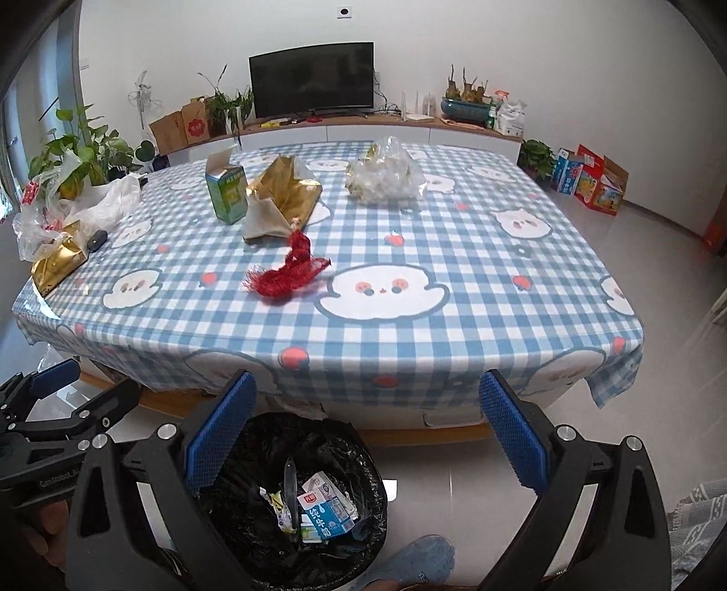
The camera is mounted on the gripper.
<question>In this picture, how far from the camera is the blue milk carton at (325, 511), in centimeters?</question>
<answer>41</answer>
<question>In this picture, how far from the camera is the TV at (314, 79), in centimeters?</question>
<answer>123</answer>
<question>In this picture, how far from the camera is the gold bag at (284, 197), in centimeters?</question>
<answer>37</answer>
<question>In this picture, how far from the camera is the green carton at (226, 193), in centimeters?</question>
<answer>34</answer>
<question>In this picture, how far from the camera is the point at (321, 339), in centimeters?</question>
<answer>23</answer>
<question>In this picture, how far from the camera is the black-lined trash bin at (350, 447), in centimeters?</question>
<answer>35</answer>
